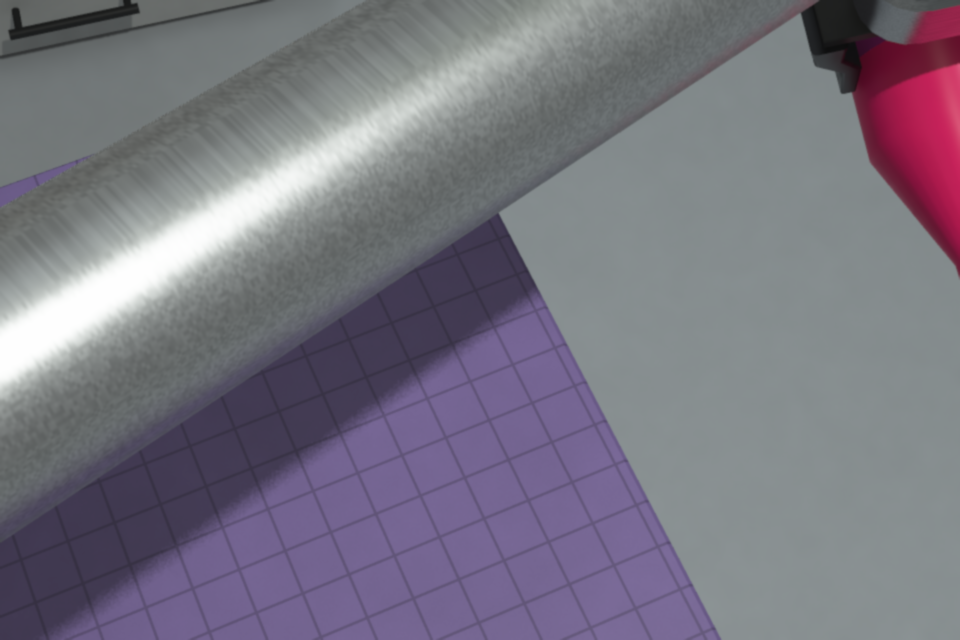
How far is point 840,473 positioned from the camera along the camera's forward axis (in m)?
1.662

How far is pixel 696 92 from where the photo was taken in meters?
1.864

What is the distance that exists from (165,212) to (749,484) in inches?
53.95

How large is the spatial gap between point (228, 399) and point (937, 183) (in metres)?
0.304

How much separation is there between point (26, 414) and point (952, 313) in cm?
152.2

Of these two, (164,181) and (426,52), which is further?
(426,52)

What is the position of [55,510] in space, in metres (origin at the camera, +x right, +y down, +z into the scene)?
(-0.174, 0.078, 0.741)

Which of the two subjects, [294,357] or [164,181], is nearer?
[164,181]

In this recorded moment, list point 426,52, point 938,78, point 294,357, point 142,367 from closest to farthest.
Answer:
point 142,367 < point 426,52 < point 938,78 < point 294,357

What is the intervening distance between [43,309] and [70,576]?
431 mm

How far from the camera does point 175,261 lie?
0.331 metres

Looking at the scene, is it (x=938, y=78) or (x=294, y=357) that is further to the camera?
(x=294, y=357)

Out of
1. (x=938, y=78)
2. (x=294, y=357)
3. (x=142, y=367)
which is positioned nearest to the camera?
(x=142, y=367)

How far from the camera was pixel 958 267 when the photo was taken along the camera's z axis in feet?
2.323

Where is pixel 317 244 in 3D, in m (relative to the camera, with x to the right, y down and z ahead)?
(-0.031, -0.014, 0.346)

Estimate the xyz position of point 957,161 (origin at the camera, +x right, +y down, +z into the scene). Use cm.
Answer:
(18.3, -6.1, 69.2)

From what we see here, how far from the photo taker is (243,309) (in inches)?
13.33

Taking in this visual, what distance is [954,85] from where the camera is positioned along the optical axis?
27.13 inches

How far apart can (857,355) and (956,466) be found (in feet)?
0.460

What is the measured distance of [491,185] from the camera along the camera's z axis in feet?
1.222

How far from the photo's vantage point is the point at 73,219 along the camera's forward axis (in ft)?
1.081

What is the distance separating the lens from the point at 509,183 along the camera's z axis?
14.82 inches

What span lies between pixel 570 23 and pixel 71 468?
13.7 cm
